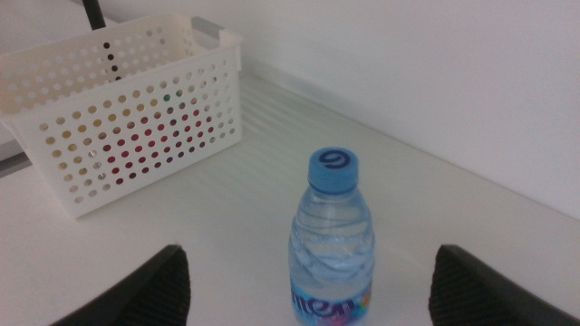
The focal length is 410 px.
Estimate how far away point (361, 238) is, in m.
0.27
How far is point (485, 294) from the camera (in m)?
0.09
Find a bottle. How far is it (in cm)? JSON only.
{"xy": [331, 244], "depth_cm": 27.2}
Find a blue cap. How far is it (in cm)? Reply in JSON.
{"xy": [333, 167], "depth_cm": 24.9}
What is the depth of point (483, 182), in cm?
49.3
